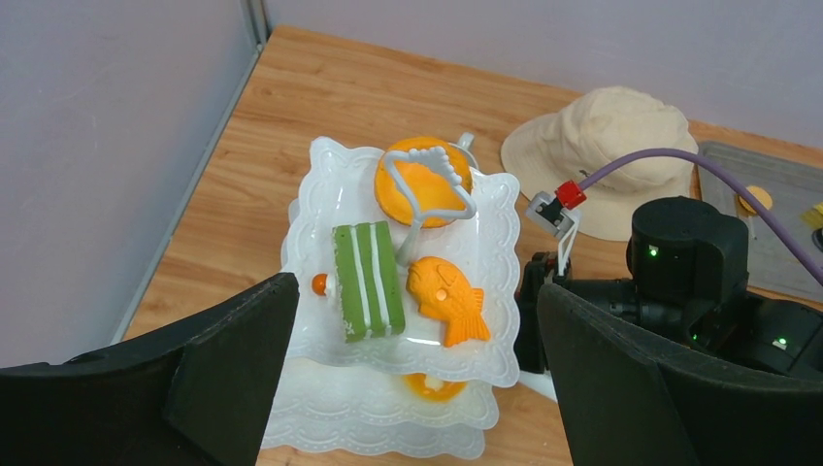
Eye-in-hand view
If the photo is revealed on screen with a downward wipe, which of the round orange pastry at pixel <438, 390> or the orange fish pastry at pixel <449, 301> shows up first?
The orange fish pastry.
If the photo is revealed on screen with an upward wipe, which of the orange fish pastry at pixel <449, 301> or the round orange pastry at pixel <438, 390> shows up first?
The round orange pastry.
